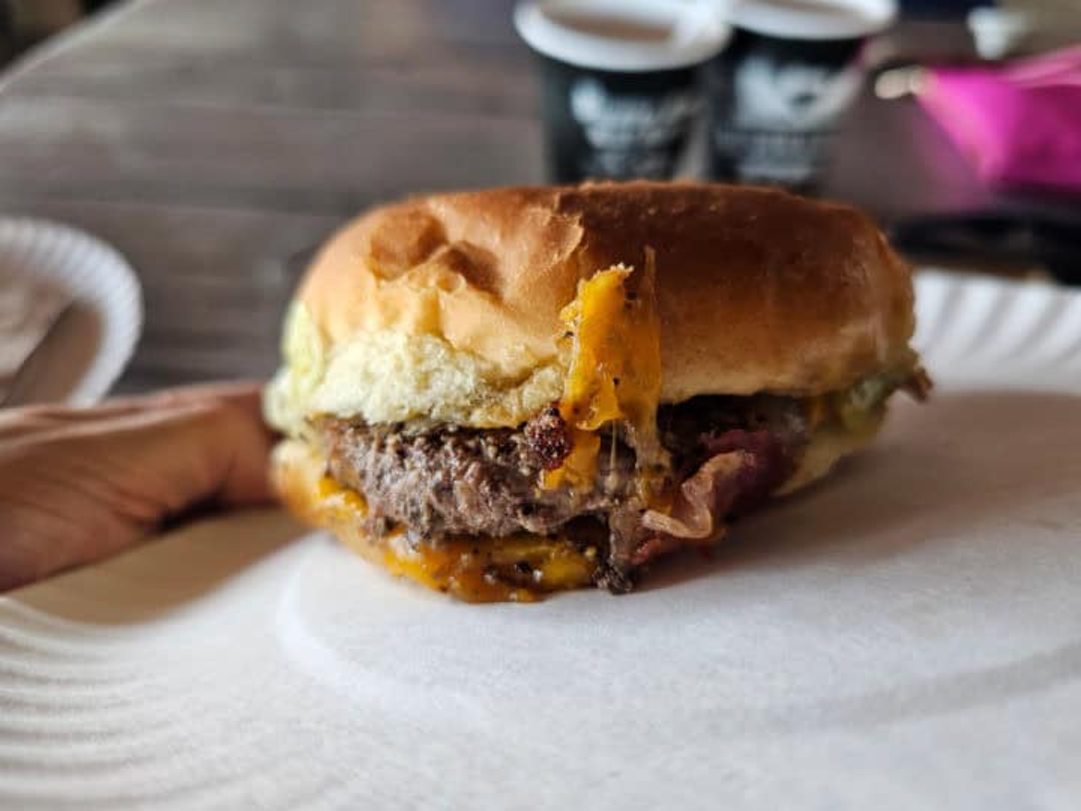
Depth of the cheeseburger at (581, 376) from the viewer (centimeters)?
Approximately 25.5 cm
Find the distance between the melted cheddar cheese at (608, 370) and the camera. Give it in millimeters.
Approximately 254 mm
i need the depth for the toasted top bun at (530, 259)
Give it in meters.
Approximately 0.265 m
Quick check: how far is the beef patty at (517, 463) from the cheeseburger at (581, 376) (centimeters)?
Approximately 1.9 cm
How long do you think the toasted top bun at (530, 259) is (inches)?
Approximately 4.2 in
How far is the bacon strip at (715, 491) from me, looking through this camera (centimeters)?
Approximately 26.8 cm
